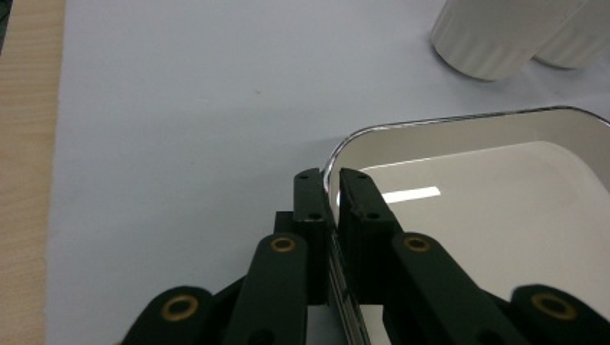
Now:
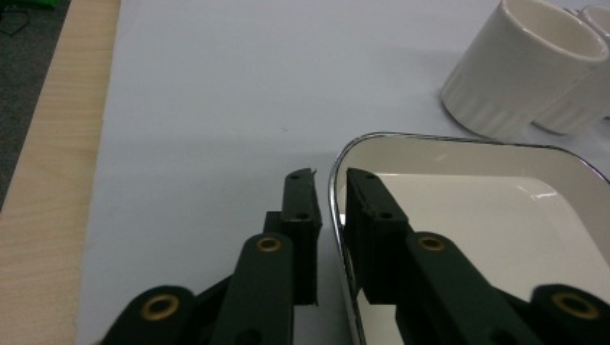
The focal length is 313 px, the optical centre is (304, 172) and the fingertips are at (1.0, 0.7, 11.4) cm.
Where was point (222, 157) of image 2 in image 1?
[192, 129]
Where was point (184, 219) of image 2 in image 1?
[155, 199]
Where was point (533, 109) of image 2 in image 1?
[533, 42]
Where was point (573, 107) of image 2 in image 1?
[581, 35]
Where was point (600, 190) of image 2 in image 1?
out of view
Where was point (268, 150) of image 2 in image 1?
[243, 117]
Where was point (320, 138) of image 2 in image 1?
[300, 100]
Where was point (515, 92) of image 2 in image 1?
[512, 24]
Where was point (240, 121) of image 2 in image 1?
[210, 88]
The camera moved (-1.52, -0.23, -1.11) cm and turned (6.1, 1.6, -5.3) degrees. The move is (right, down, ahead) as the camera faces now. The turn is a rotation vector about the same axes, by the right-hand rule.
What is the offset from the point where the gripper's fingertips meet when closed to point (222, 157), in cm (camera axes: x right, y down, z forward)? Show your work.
Match in image 1: (192, 129)
Lens distortion: small
Corrected for the turn = (192, 129) rotated by (-6.1, -1.6, 5.3) degrees = (186, 152)
Disparity in x = 186 - 222 = -36 px
Pixels from centre = 186 - 304 = -118 px
Depth = (focal length * move right - pixels from centre * move ahead) / disparity = (313 * (-1.52) - (-118) * (-1.11)) / (-36) = (-475.76 - 130.98) / (-36) = -606.74 / (-36) = 16.9 cm
Right of the camera = (x - centre x) * depth / focal length = (222 - 304) * 16.9 / 313 = -4.4 cm
Down from the camera = (y - centre y) * depth / focal length = (157 - 172) * 16.9 / 313 = -0.8 cm
From the fingertips = (right, down, depth) - fingertips = (-4.4, -0.8, 16.9) - (1.0, 0.7, 11.4) = (-5.4, -1.5, 5.5) cm
Between the fingers? no
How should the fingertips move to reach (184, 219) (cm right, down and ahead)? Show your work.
Match in image 1: (155, 199)
Lens distortion: small
Corrected for the turn = (155, 199) rotated by (-6.1, -1.6, 5.3) degrees = (139, 219)
Disparity in x = 139 - 184 = -45 px
Pixels from centre = 139 - 304 = -165 px
Depth = (focal length * move right - pixels from centre * move ahead) / disparity = (313 * (-1.52) - (-165) * (-1.11)) / (-45) = (-475.76 - 183.15) / (-45) = -658.91 / (-45) = 14.6 cm
Right of the camera = (x - centre x) * depth / focal length = (184 - 304) * 14.6 / 313 = -5.6 cm
Down from the camera = (y - centre y) * depth / focal length = (219 - 172) * 14.6 / 313 = 2.2 cm
From the fingertips = (right, down, depth) - fingertips = (-5.6, 2.2, 14.6) - (1.0, 0.7, 11.4) = (-6.6, 1.5, 3.2) cm
Between the fingers? no
